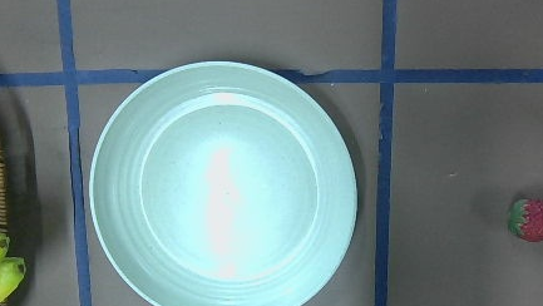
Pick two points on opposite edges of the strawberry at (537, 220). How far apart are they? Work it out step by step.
Actual size ~ 2.9 cm
Edge pixels: (537, 200), (537, 241)
Apparent size = 241 - 200 = 41 px
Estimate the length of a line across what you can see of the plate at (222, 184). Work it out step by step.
Actual size ~ 19.5 cm
Edge pixels: (89, 193), (355, 193)
Apparent size = 355 - 89 = 266 px
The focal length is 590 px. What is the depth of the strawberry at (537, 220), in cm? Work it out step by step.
Depth = focal length * actual size / apparent size = 590 * 2.9 / 41 = 41.7 cm
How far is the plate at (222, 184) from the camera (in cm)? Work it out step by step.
Depth = focal length * actual size / apparent size = 590 * 19.5 / 266 = 43.3 cm
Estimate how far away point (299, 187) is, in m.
0.439
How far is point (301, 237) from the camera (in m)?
0.445
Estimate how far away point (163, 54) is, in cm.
43.2
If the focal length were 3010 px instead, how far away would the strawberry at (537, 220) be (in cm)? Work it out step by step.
Depth = focal length * actual size / apparent size = 3010 * 2.9 / 41 = 212.9 cm
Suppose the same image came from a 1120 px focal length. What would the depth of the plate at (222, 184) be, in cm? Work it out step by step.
Depth = focal length * actual size / apparent size = 1120 * 19.5 / 266 = 82.1 cm
